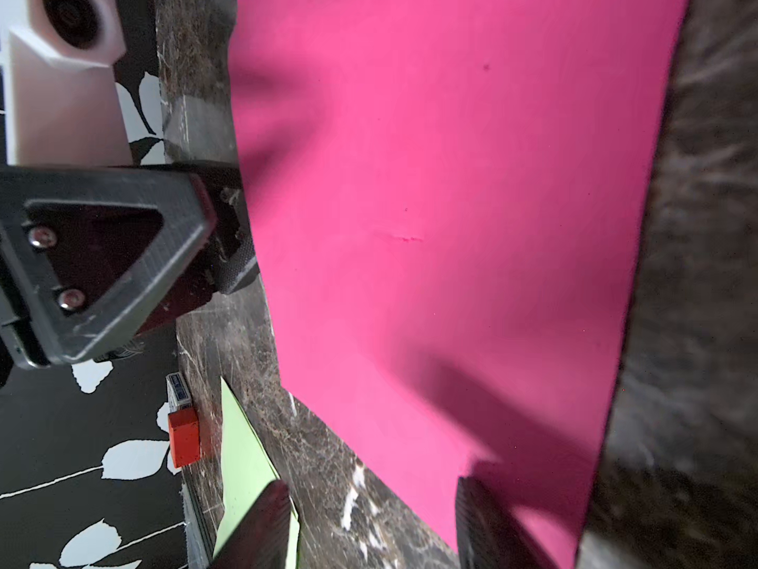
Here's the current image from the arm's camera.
Would moving the gripper 30 cm in its pointing direction leave it still before the light green paper @ 245,479? (Y/N)
N.
Relative to my gripper, is the light green paper @ 245,479 on the left or the right?
Left, that's it.
